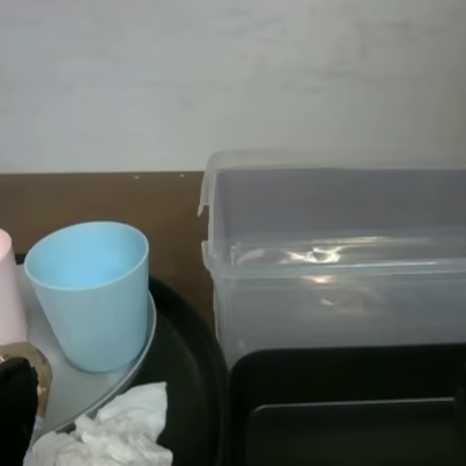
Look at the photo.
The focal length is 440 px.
can u tell if the light-blue cup located at column 87, row 262 is left or right of gripper
left

Say whether the white napkin located at column 110, row 441 is less than 9 centimetres from the pincer tips. Answer yes or no.
no

I need to center on the black rectangular tray located at column 350, row 405. Shift left or right?
right

From the hand camera, give the black rectangular tray located at column 350, row 405's vertical offset from the gripper centerline. Answer in cm.
15.7 centimetres down

